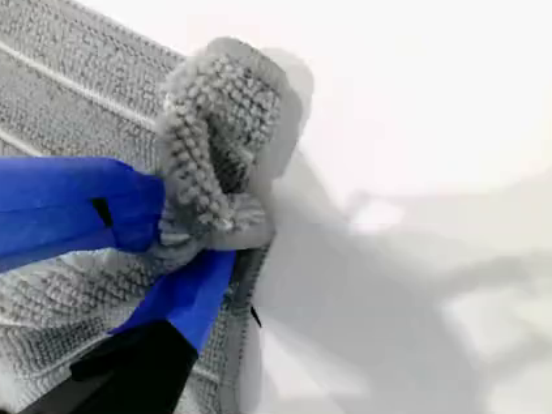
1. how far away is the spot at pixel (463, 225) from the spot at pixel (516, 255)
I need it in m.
0.012
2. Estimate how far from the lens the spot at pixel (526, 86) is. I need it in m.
0.114
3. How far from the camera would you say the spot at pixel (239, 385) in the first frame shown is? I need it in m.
0.156
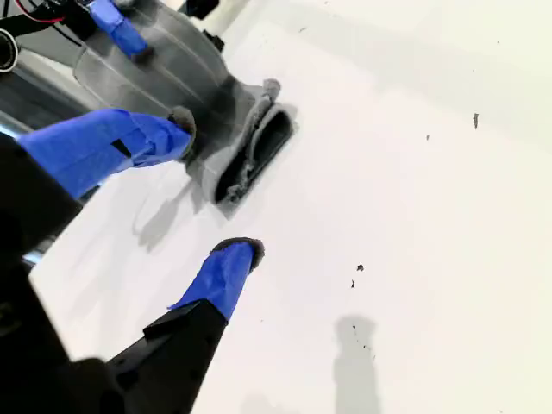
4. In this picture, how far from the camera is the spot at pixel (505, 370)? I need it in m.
0.111
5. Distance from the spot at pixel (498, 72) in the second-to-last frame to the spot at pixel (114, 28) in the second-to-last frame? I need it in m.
0.085
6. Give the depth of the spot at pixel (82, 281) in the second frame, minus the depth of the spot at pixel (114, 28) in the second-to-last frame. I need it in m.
0.299
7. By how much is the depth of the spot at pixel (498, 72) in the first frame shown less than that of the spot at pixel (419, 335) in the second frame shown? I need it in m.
0.022
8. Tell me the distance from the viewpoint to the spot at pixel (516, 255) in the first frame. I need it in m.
0.126
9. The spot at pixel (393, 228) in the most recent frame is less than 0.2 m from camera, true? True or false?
True
